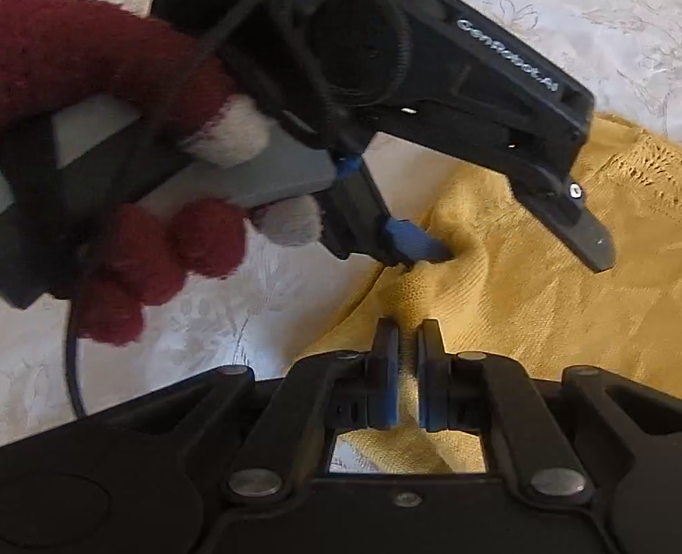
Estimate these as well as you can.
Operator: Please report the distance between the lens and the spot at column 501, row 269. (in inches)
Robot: about 9.3 in
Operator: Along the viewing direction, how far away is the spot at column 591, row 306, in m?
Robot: about 0.211 m
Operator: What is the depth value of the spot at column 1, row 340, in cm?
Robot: about 27.7 cm
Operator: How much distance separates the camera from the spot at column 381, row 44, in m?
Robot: about 0.127 m
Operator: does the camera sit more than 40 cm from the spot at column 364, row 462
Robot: no
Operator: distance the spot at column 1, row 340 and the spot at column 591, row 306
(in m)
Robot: about 0.341 m
